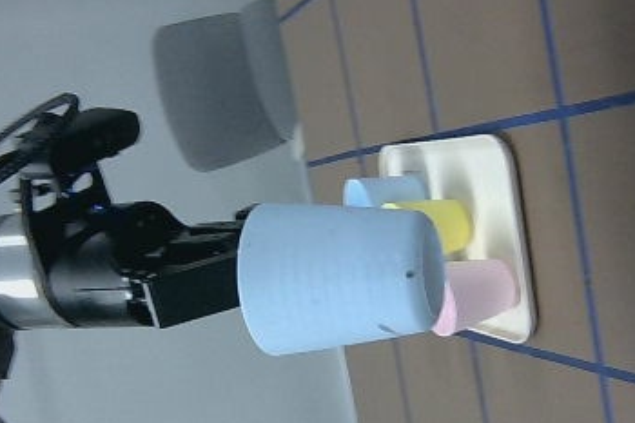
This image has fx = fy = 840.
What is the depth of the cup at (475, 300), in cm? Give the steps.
Real size ≈ 6.7 cm
Edge pixels: (475, 260), (475, 324)
Size in the image = 324 - 260 = 64 px
Depth = focal length · real size / size in the image = 840 · 6.7 / 64 = 87.9 cm
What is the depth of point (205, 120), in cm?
215.5
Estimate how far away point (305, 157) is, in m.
1.438
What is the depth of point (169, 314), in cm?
43.6
